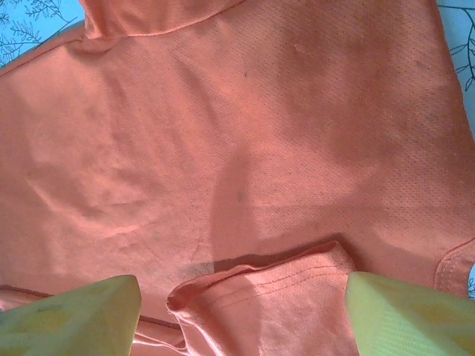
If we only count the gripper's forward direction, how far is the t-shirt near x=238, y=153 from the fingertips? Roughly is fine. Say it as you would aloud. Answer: ten centimetres
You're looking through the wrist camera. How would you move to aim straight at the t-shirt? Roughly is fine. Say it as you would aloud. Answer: left: zero centimetres, up: one centimetre
